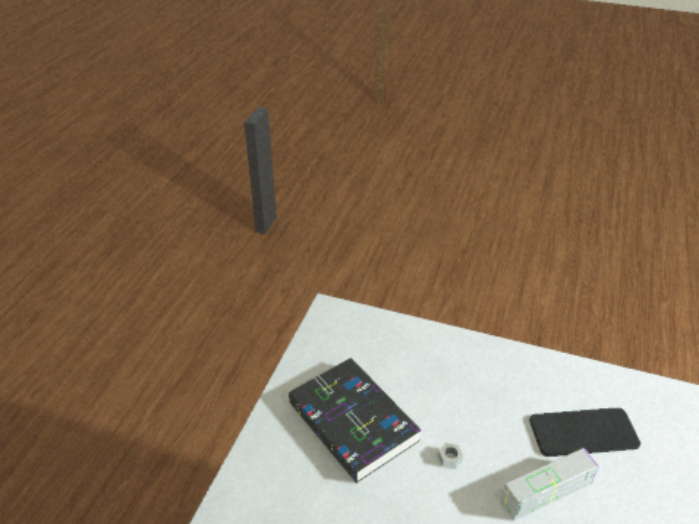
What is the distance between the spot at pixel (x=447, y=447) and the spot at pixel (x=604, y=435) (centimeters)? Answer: Approx. 25.0 cm.
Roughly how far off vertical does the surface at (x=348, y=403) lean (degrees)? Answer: Approx. 90 deg.
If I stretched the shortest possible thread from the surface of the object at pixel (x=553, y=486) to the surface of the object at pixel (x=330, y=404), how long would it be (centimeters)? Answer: Approx. 14.8 cm.
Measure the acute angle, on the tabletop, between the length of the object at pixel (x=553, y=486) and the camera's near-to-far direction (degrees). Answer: Approx. 65 deg.
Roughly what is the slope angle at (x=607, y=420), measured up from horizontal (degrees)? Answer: Approx. 0 deg.
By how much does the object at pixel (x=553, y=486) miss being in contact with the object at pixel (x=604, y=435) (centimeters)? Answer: Approx. 1.8 cm.
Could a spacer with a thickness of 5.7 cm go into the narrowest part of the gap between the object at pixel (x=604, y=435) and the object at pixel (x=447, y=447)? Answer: Yes.
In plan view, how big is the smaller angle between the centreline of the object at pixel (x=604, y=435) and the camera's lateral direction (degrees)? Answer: Approx. 6 deg.
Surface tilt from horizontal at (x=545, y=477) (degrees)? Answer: Approx. 0 deg.
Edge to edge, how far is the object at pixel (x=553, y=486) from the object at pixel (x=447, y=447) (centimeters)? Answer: Approx. 7.9 cm.
